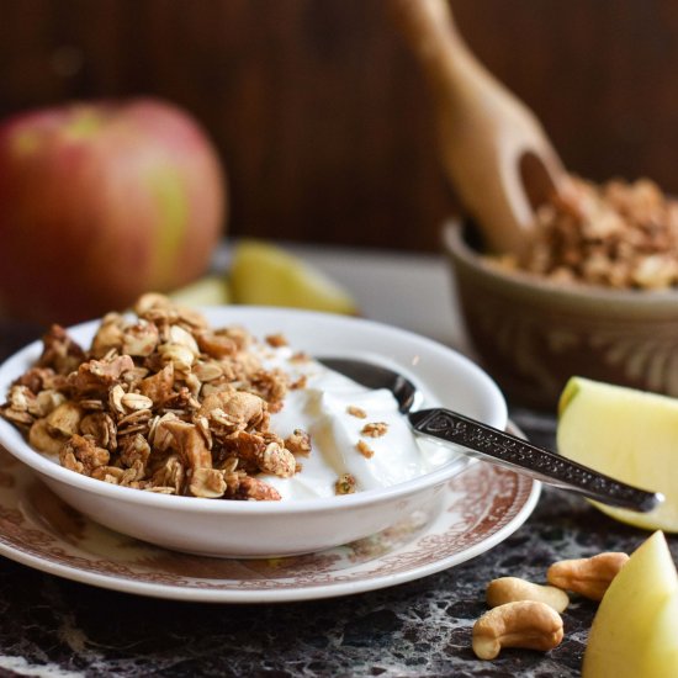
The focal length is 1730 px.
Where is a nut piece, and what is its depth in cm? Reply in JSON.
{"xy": [517, 629], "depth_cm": 47.4}
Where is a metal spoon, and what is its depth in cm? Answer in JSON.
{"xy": [494, 441], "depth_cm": 49.6}
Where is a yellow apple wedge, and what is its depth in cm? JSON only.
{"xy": [282, 280], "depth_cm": 75.1}
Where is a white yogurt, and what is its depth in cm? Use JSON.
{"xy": [345, 434], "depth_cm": 49.2}
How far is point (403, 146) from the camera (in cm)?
86.6
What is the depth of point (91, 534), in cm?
50.4
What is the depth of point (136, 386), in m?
0.501
